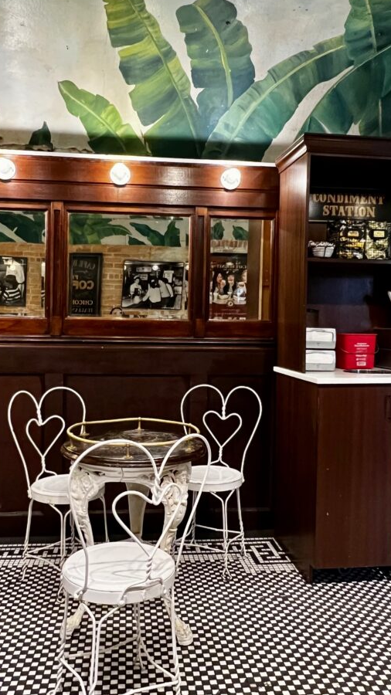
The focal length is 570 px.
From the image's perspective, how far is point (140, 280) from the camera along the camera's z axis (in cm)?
378

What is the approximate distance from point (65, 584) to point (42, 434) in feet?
5.60

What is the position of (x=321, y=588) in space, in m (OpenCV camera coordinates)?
(0.70, 1.34, 3.21)

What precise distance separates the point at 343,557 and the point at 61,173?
9.47ft

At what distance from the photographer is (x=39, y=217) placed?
369 cm

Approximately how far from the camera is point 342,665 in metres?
2.47

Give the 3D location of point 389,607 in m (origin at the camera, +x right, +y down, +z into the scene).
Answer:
(1.01, 1.36, 3.02)

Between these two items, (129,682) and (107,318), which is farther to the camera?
(107,318)

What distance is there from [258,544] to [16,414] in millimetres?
1789

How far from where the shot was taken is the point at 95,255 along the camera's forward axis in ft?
12.3

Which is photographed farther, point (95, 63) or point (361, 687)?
point (95, 63)

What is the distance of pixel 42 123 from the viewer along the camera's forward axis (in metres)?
3.72

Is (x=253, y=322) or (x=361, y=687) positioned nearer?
(x=361, y=687)

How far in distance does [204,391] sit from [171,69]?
2.16m

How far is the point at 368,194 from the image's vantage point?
3.89 meters

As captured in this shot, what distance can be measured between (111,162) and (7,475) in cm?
215

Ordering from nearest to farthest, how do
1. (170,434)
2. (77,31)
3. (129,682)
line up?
(129,682), (170,434), (77,31)

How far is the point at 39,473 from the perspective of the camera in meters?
3.72

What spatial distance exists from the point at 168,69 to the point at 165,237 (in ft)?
3.65

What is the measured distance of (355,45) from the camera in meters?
3.86

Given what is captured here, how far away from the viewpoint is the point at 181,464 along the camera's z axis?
254cm

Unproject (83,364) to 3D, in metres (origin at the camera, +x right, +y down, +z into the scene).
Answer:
(-0.73, 0.11, 3.69)

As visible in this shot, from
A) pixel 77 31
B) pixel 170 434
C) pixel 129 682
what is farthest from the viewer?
pixel 77 31
